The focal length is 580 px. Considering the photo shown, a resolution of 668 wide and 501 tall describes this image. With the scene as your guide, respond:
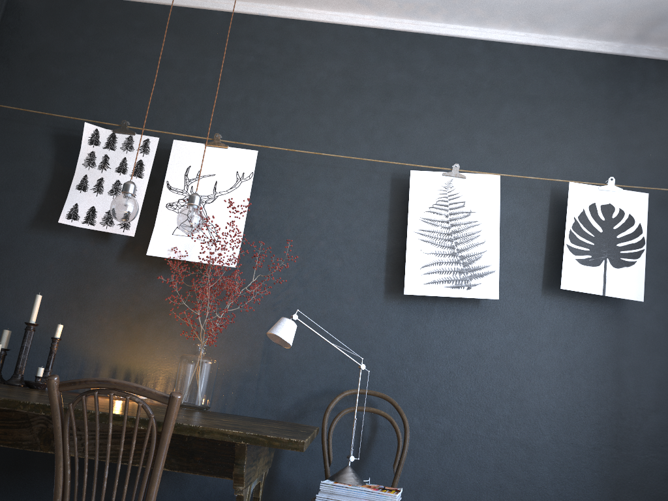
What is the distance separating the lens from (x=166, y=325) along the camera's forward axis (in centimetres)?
292

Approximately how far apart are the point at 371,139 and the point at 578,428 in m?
1.80

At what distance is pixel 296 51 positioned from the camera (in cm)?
330

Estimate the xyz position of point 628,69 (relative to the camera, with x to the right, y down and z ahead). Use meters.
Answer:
(1.65, -1.07, 3.25)

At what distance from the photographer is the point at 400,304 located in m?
2.93

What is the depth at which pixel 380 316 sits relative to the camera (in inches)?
115

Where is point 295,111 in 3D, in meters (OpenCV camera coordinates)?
(-0.21, -0.82, 3.20)

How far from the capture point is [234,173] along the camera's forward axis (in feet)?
9.90

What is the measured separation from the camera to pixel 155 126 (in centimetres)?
319

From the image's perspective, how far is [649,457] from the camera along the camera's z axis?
2743mm

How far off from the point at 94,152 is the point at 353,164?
1.37 meters

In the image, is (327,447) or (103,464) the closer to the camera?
(327,447)

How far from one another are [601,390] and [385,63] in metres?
2.07

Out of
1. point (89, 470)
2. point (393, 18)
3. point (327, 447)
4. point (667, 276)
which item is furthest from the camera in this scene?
point (393, 18)

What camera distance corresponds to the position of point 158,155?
3.15 m

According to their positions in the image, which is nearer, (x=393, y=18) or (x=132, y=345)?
(x=132, y=345)

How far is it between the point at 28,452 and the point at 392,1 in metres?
2.97

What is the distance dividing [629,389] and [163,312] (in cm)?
234

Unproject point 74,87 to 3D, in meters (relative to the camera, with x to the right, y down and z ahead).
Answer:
(-1.46, -0.97, 3.25)

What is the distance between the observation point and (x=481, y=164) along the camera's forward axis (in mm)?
3116

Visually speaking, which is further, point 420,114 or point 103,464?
point 420,114

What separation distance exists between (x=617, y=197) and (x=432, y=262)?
1.01m

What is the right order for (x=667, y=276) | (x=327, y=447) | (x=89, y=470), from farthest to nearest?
(x=667, y=276) > (x=89, y=470) > (x=327, y=447)
